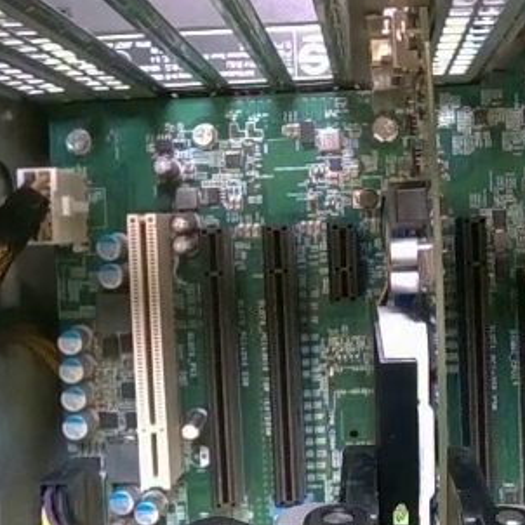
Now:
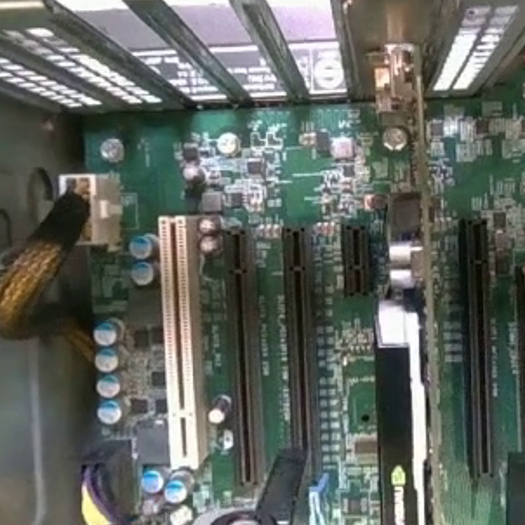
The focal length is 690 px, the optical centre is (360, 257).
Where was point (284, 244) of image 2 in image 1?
[264, 243]
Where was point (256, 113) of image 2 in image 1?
[235, 102]
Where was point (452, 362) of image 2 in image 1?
[448, 373]
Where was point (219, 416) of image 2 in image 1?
[194, 431]
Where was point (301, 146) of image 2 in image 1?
[284, 138]
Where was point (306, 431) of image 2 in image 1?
[289, 448]
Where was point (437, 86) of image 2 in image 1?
[431, 70]
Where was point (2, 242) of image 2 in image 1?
out of view
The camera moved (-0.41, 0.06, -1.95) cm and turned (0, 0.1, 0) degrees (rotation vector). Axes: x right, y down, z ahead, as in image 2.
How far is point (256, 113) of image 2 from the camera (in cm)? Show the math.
Same point in image 1: (235, 102)
Lens distortion: small
With the camera's turn undone = (235, 102) rotated by (0, -0.1, 0) degrees = (234, 102)
Disparity in x = 234 - 256 = -22 px
Pixels from centre = 234 - 360 = -126 px
Depth = (focal length * move right - pixels from centre * move ahead) / disparity = (690 * (-0.41) - (-126) * (-1.95)) / (-22) = (-282.9 - 245.7) / (-22) = -528.6 / (-22) = 24.0 cm
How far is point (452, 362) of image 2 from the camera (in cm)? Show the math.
Same point in image 1: (448, 373)
Lens distortion: small
With the camera's turn undone = (448, 373) rotated by (0, -0.1, 0) degrees = (447, 373)
Disparity in y = 373 - 362 = 11 px
Pixels from centre = 373 - 257 = 116 px
Depth = (focal length * move down - pixels from centre * move ahead) / disparity = (690 * 0.06 - 116 * (-1.95)) / 11 = (41.4 - (-226.2)) / 11 = 267.6 / 11 = 24.3 cm
